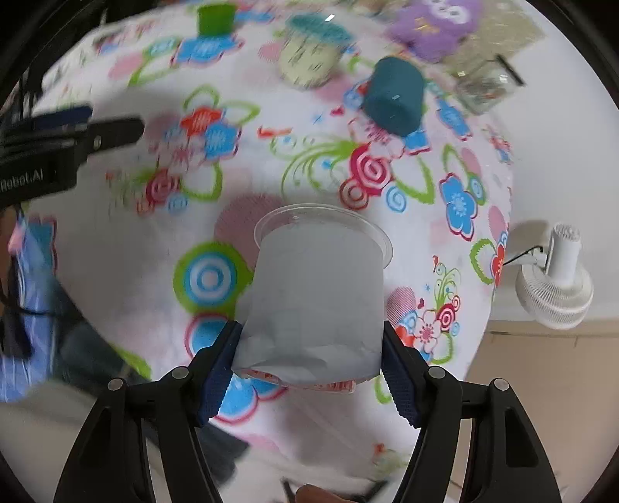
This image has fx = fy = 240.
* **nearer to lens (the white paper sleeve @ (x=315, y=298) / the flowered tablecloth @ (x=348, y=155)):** The white paper sleeve.
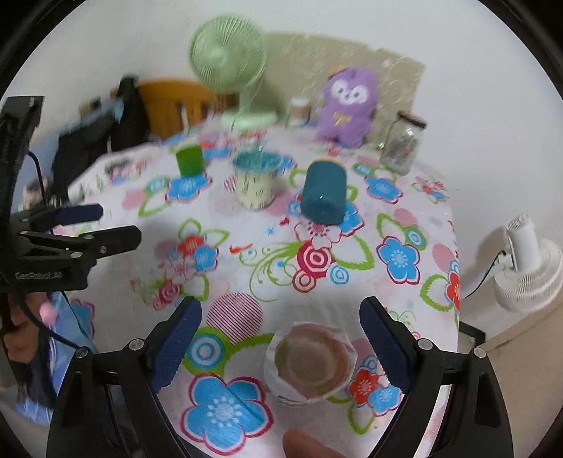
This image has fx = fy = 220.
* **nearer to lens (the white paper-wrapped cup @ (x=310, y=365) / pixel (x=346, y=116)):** The white paper-wrapped cup @ (x=310, y=365).
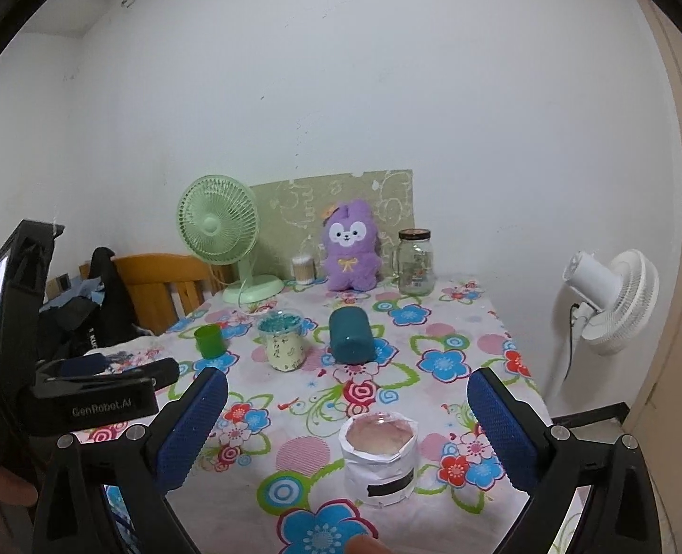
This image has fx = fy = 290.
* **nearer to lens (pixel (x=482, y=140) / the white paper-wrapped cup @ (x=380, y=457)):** The white paper-wrapped cup @ (x=380, y=457).
